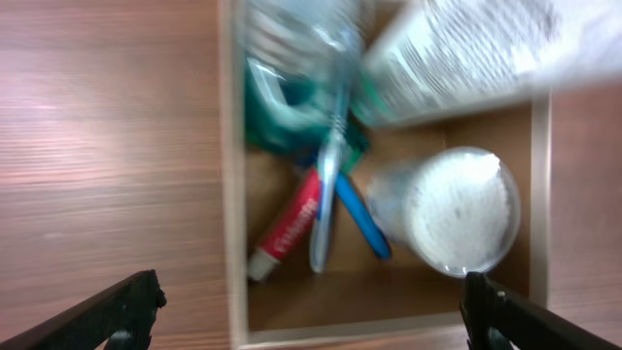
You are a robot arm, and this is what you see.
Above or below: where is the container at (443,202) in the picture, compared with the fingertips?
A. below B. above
B. above
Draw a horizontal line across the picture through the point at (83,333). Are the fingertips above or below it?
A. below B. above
B. above
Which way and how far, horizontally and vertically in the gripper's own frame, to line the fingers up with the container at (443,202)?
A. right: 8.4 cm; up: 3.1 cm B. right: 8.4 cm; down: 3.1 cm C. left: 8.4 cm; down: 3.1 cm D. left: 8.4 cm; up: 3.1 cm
B. right: 8.4 cm; down: 3.1 cm
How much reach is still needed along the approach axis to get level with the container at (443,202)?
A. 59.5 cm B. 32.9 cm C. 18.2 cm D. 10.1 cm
D. 10.1 cm
